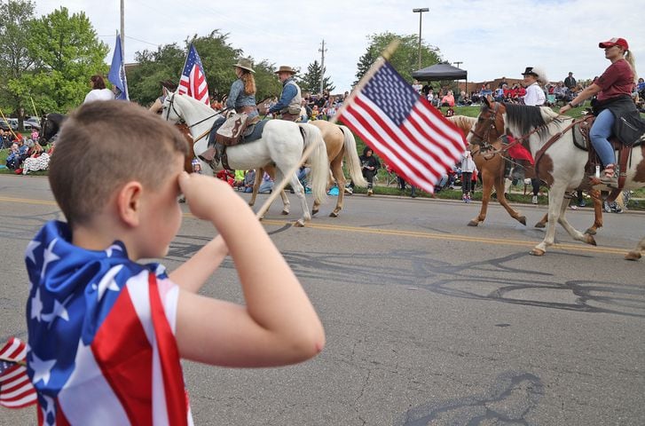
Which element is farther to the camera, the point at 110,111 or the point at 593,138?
the point at 593,138

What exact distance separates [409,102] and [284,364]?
66.1 inches

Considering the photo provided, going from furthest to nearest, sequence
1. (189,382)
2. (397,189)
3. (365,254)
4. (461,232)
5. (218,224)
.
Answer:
(397,189) → (461,232) → (365,254) → (189,382) → (218,224)

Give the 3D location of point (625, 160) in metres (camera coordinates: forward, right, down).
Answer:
(8.09, 4.28, -0.75)

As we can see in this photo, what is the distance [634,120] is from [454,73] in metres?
28.9

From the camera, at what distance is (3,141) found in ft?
110

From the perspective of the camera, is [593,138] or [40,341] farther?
[593,138]

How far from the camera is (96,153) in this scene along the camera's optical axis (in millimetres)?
1205

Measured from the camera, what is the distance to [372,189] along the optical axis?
1641 centimetres

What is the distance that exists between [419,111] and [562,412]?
213cm

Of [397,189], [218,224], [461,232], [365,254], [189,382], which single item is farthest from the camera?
[397,189]

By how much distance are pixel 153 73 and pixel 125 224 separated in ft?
183

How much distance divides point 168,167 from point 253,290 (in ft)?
1.14

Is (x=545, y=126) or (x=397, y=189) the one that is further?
(x=397, y=189)

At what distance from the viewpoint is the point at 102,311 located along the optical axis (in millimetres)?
1126

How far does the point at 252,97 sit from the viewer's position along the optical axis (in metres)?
10.3

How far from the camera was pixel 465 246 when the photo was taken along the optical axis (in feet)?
27.9

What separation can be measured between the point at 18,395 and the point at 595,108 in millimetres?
8340

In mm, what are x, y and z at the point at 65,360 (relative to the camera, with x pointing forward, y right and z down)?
(1167, -524, 301)

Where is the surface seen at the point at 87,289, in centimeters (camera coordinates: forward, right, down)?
(114, -47, 15)

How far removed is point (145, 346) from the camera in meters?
1.14

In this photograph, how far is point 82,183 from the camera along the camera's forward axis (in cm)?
120

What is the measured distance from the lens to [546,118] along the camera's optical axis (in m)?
8.57
